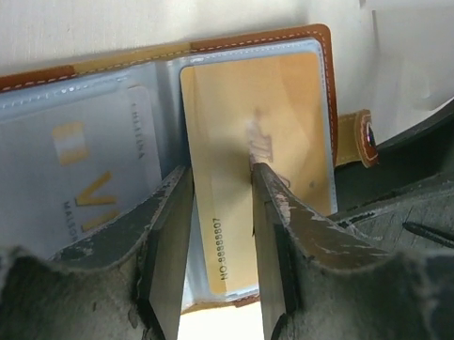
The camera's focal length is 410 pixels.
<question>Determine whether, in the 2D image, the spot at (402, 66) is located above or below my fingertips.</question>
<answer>In the 2D image, the spot at (402, 66) is above the fingertips.</answer>
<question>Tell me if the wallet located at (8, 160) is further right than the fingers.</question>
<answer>No</answer>
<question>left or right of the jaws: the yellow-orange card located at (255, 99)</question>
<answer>Pretty sure it's right.</answer>
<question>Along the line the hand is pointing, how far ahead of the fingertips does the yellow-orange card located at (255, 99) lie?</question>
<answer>14 mm from the fingertips.</answer>
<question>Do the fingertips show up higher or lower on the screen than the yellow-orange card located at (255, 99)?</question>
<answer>In the image, the fingertips appear lower than the yellow-orange card located at (255, 99).</answer>
